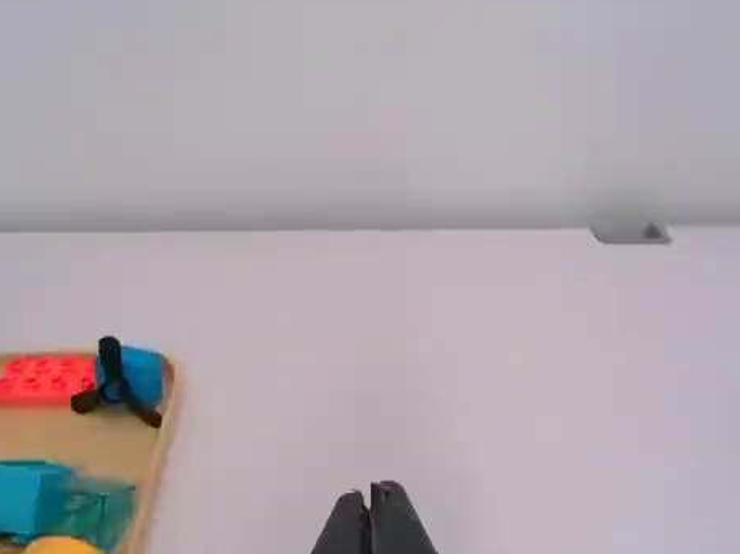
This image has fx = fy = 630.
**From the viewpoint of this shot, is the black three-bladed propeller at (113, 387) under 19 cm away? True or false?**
false

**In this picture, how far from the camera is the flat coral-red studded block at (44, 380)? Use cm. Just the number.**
37.5

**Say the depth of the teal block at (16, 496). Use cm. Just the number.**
28.5

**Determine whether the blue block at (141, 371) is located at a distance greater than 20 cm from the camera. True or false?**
true

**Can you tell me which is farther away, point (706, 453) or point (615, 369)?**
point (615, 369)

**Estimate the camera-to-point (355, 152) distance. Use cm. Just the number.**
56.2

